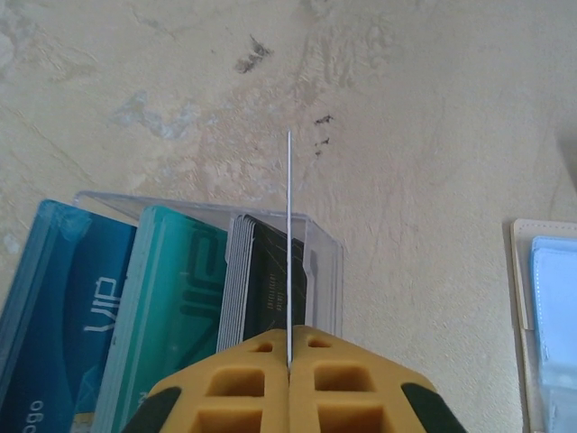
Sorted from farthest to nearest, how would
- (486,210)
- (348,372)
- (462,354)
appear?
(486,210), (462,354), (348,372)

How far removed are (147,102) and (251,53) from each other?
8.2cm

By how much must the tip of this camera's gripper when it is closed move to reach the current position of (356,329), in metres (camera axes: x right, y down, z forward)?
(0.036, 0.025, 0.087)

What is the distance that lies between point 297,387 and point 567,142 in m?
0.23

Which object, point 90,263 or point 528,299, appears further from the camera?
point 528,299

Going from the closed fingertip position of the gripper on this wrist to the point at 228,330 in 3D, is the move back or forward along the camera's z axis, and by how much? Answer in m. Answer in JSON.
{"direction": "forward", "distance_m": 0.040}

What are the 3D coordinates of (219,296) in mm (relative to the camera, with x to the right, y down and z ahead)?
(-28, 35, 152)

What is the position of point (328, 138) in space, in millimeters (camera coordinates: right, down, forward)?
(28, -48, 223)

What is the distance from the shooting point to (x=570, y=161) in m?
0.20

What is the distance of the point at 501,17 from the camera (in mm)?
248

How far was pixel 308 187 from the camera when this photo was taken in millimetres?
212

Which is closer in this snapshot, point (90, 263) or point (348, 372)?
point (348, 372)

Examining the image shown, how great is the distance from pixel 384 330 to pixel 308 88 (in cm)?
16.0

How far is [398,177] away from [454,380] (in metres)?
0.11

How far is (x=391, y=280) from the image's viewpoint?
0.618 feet

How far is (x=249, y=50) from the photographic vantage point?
255 mm

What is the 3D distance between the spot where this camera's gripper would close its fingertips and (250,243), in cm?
5.9

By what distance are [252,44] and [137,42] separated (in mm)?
90

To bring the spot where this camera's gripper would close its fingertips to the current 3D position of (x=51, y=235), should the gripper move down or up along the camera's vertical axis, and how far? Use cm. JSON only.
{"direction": "up", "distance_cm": 2.6}

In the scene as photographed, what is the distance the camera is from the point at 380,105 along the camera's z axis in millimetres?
229

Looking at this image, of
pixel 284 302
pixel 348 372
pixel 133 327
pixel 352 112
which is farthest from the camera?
pixel 352 112

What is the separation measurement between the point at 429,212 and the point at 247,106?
13.4cm

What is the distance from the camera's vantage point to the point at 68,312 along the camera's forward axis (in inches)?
5.00

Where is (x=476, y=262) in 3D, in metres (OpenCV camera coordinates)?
(0.103, 0.026, 0.188)

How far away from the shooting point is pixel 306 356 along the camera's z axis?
73mm

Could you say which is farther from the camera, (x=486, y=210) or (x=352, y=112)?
(x=352, y=112)

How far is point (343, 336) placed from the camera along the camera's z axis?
18.0 cm
